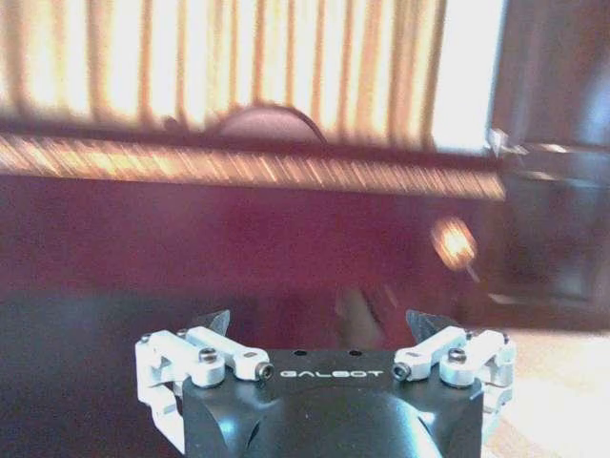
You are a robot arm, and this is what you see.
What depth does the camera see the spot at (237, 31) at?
1612 millimeters
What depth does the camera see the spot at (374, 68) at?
1749 millimeters
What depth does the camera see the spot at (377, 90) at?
1765 millimeters
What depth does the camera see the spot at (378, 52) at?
1739 millimeters
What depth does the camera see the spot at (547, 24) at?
1461 millimeters
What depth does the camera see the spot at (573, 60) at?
1486 millimeters
